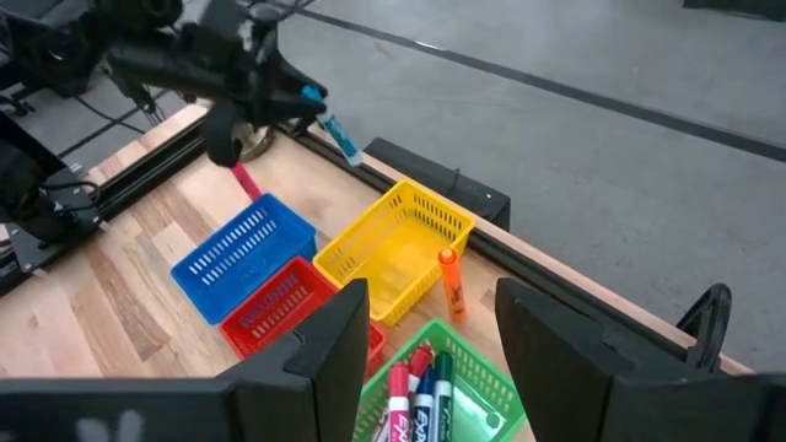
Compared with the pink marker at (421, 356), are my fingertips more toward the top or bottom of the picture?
top

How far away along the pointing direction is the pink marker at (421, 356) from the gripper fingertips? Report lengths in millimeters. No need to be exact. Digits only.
196

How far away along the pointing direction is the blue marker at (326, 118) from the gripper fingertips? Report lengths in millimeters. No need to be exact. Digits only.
358

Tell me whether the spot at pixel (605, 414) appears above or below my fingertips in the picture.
below

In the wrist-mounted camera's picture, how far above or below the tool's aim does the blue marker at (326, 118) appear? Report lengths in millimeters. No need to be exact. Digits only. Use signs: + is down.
-9

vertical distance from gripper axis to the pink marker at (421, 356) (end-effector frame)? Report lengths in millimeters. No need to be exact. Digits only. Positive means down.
182

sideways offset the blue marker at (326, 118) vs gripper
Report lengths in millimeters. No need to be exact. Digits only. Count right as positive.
-87

